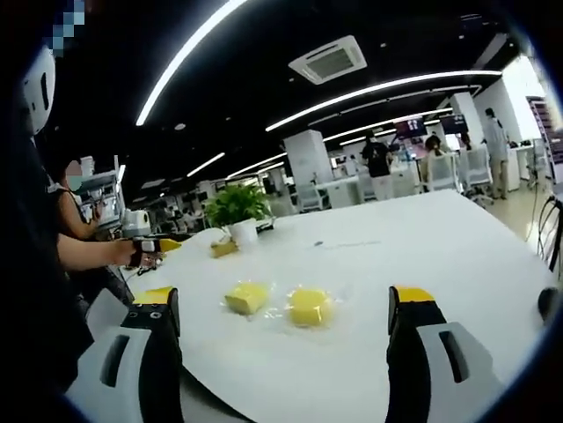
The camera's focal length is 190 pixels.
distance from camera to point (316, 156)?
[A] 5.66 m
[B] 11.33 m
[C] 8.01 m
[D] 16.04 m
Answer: [A] 5.66 m
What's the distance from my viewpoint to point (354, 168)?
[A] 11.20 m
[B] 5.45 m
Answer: [B] 5.45 m
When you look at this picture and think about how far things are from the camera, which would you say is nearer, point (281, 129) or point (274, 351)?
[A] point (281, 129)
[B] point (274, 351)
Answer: [B] point (274, 351)
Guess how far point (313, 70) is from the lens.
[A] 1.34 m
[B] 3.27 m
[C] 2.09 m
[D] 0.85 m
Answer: [C] 2.09 m
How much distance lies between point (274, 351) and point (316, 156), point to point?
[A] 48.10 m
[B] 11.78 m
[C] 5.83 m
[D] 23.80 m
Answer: [C] 5.83 m
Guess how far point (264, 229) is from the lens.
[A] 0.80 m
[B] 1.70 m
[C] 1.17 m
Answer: [C] 1.17 m
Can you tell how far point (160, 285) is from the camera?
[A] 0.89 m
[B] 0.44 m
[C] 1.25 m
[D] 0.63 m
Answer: [D] 0.63 m
